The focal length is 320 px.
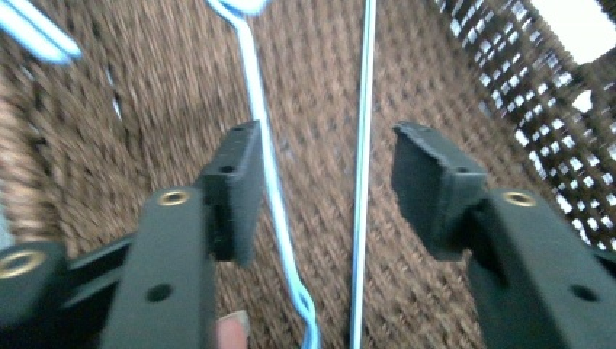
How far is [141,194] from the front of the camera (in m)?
0.178

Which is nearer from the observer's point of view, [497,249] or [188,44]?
[497,249]

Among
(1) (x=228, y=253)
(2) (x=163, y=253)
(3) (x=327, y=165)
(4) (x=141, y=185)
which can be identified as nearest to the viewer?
(2) (x=163, y=253)

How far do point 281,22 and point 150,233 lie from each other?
0.207 m

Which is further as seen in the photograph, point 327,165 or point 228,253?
point 327,165

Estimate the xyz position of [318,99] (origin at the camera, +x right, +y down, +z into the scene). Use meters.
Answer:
(0.008, -0.052, 0.219)

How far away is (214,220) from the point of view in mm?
83

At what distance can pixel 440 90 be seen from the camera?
0.235m

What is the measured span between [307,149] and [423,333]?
13.5cm

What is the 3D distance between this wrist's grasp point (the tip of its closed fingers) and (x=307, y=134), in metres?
0.106

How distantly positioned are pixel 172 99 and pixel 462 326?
23.2 cm

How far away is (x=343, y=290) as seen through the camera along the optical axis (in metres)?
0.189

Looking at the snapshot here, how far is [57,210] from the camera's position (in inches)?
3.40

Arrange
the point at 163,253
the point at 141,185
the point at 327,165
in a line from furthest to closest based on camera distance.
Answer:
the point at 327,165
the point at 141,185
the point at 163,253

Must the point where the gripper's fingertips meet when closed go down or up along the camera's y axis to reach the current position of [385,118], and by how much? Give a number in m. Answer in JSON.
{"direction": "up", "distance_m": 0.035}

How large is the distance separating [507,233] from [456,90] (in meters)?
0.200

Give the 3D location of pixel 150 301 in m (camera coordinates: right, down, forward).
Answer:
(-0.026, 0.021, 0.052)

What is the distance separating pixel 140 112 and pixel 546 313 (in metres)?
0.214

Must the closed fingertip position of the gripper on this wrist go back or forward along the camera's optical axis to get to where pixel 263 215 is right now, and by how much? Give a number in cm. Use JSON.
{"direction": "forward", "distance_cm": 8.5}

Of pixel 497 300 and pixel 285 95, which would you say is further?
pixel 285 95

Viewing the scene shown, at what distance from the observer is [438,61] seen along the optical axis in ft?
0.790

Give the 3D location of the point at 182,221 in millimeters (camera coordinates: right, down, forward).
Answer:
(-27, 10, 69)

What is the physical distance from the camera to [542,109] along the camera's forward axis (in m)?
0.204

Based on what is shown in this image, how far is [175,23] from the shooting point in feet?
0.710

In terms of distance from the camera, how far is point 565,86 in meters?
0.188

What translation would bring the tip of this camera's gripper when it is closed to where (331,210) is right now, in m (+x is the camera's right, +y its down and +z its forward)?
(0.010, 0.027, 0.093)

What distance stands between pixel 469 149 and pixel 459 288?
0.316ft
